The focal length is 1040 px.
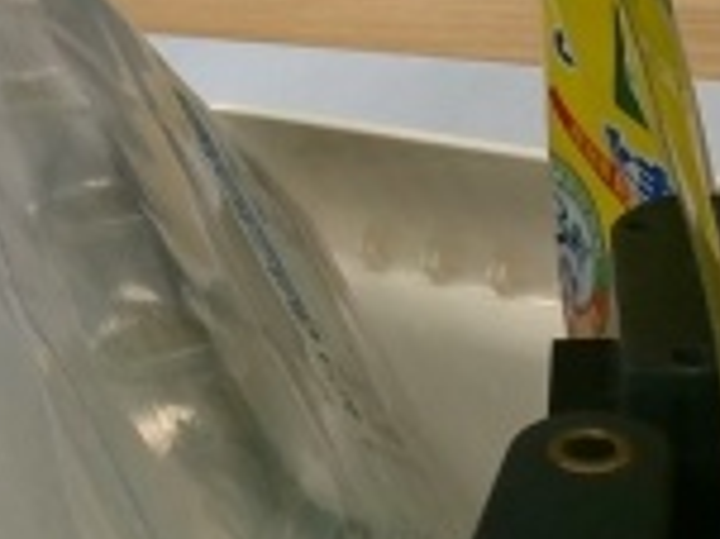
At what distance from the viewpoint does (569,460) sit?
70 millimetres

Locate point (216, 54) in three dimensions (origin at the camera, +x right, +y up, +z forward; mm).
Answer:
(-58, 91, 461)

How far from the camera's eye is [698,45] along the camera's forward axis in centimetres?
39.4

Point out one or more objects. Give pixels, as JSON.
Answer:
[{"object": "thin pouch", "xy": [617, 97]}]

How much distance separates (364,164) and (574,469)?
0.838ft

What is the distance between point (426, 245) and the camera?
36.1 centimetres

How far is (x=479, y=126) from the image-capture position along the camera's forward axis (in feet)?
1.303

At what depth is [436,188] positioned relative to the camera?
31.8 cm

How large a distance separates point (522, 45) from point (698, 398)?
0.368 m

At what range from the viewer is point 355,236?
14.81 inches

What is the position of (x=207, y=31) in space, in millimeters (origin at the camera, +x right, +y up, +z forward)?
(-67, 109, 496)

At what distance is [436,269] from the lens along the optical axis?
0.367 meters

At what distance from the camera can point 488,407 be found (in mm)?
346
